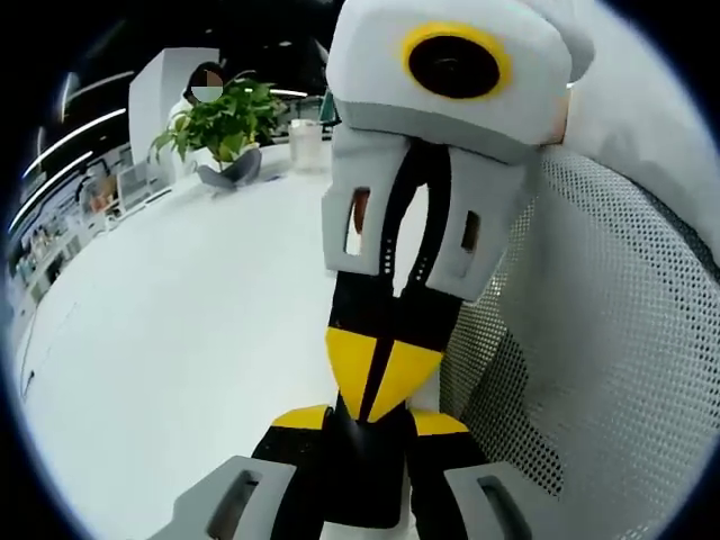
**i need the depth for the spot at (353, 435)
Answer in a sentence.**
I'd estimate 10.1 centimeters.

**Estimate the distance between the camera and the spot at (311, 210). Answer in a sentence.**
I'd say 34.5 centimeters.

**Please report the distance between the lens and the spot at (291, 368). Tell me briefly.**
Approximately 14.9 centimeters.

